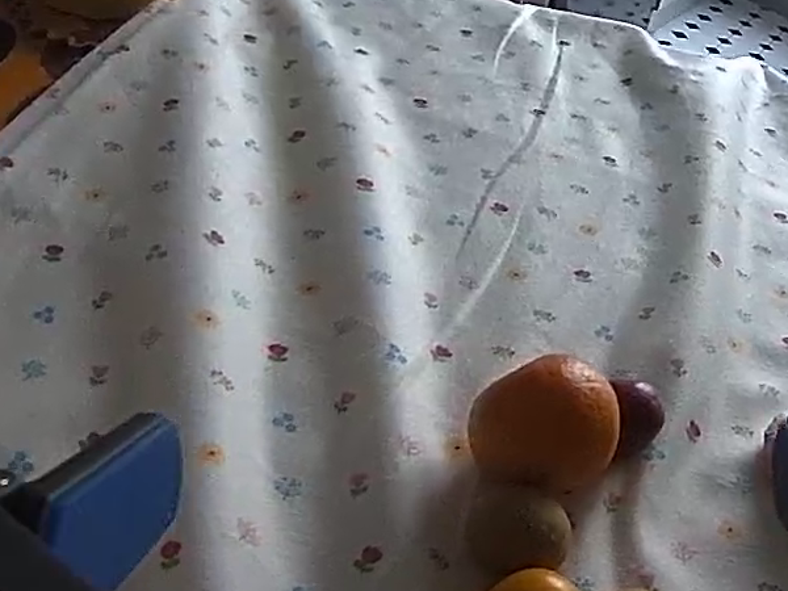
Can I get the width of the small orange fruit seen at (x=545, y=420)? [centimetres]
approximately 4.1 centimetres

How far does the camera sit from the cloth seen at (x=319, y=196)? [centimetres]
approximately 36.3 centimetres

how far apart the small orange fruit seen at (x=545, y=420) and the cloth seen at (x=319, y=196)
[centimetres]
approximately 14.4 centimetres

